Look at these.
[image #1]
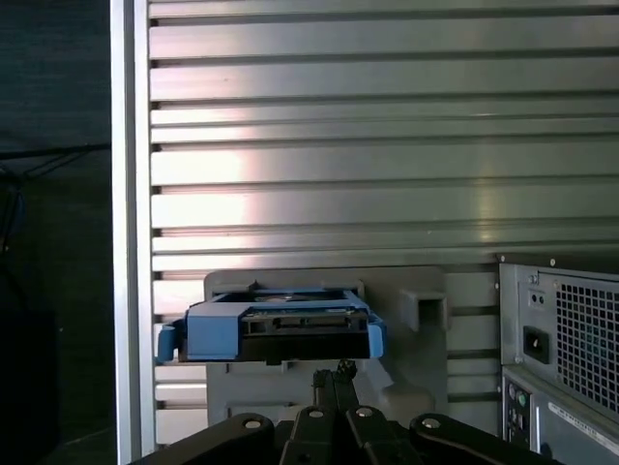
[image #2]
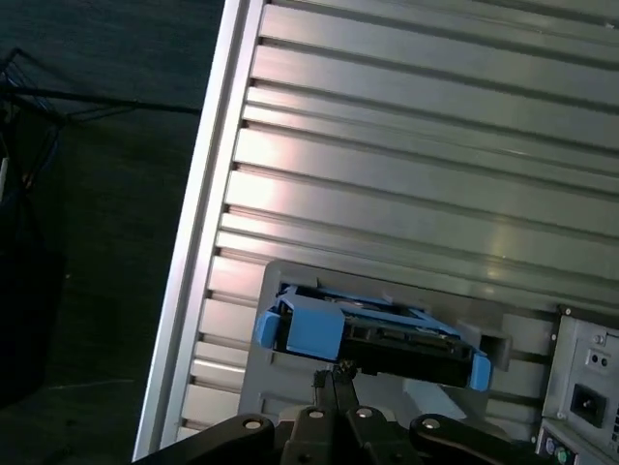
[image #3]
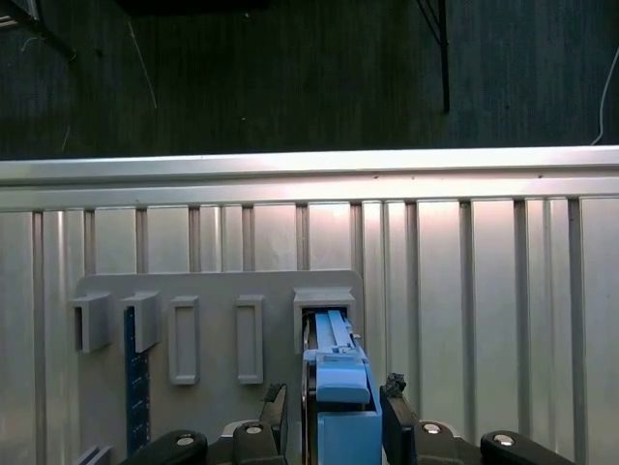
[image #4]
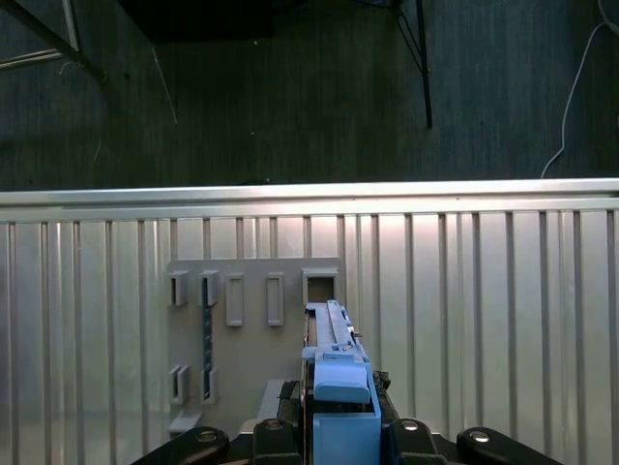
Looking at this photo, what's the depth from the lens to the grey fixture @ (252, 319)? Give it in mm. 440
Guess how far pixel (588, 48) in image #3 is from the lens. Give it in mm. 1113
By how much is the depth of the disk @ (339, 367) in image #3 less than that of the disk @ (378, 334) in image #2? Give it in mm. 68
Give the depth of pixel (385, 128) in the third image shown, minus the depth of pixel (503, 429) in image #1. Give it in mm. 753
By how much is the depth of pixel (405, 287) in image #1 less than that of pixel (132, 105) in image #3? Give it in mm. 748
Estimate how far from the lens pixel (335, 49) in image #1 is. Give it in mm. 355
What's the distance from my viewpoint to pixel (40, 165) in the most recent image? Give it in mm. 1285
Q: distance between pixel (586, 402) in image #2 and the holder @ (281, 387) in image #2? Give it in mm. 251
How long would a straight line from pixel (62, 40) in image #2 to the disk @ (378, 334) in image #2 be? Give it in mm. 1465
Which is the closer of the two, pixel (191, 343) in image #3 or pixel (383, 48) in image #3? pixel (191, 343) in image #3
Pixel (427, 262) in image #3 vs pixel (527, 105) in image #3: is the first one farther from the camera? No.
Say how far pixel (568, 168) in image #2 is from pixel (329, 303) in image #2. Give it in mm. 278
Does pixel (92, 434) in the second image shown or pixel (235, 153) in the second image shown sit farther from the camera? pixel (92, 434) in the second image shown
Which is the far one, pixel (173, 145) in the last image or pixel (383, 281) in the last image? pixel (173, 145) in the last image
